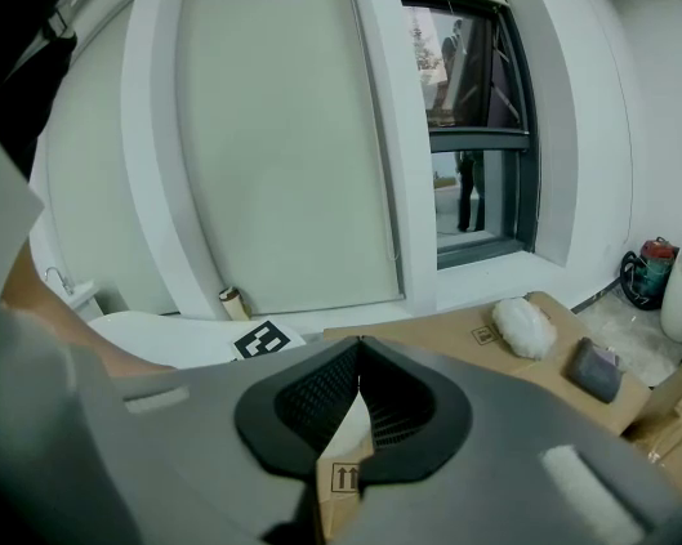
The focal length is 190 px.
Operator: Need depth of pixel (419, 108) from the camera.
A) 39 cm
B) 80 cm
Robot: A
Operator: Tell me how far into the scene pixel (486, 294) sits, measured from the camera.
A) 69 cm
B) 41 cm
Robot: A
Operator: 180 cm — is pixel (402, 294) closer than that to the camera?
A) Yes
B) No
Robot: A
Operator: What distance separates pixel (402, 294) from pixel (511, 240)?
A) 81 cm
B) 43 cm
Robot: A
